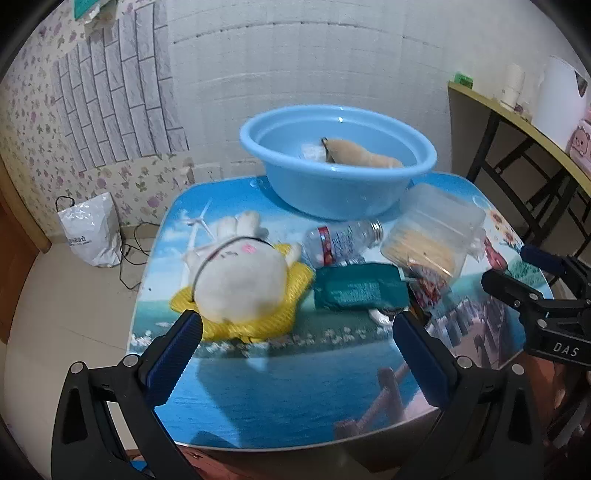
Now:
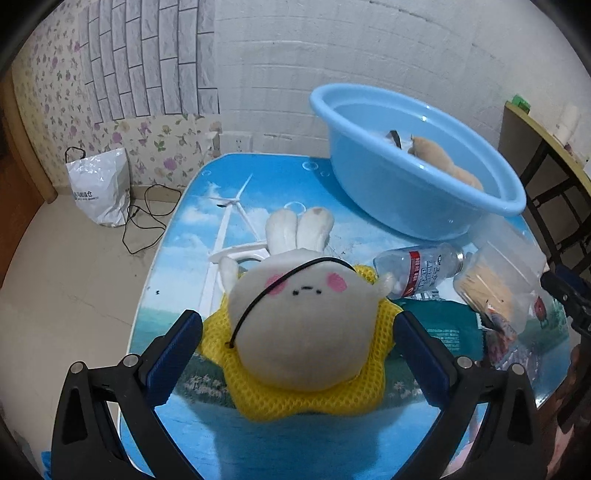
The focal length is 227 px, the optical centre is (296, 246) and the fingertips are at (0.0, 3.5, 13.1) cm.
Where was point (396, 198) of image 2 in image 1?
[318, 194]
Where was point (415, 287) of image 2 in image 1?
[333, 255]
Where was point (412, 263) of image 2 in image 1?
[322, 236]
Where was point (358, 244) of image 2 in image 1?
[291, 234]
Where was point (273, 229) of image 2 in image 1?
[220, 231]
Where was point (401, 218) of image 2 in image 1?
[326, 208]
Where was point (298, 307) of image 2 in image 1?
[221, 264]
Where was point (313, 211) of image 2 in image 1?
[245, 214]
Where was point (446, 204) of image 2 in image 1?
[357, 188]
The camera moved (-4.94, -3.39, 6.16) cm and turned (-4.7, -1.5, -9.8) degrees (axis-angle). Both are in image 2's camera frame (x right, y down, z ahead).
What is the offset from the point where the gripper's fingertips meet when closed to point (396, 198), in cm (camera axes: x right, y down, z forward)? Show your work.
Match in image 1: (318, 194)
Lens distortion: too large to triangulate
Depth by eye ≈ 16.5 cm
Right of the camera ≈ 7.9 cm
Down from the camera ≈ -3.8 cm
From the fingertips = (right, down, depth) − fingertips = (7.9, -3.8, 16.5) − (0.0, 3.5, 13.1) = (7.9, -7.3, 3.4) cm
Is that point where the fingertips would close? no
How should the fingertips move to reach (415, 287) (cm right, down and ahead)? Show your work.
Match in image 1: (333, 255)
Lens distortion: too large to triangulate
Depth by eye ≈ 15.3 cm
Right of the camera ≈ 9.0 cm
Down from the camera ≈ 3.1 cm
From the fingertips = (right, down, depth) − fingertips = (9.0, 3.1, 15.3) − (0.0, 3.5, 13.1) = (9.0, -0.4, 2.2) cm
Is that point where the fingertips would close? no
